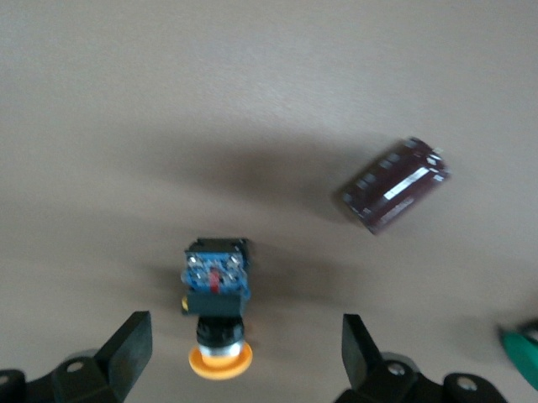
Input: How far are the pincers' tips from the dark maroon cylinder at column 389, row 186?
Output: Measured at the fingertips, my distance to the dark maroon cylinder at column 389, row 186 is 10.0 centimeters.
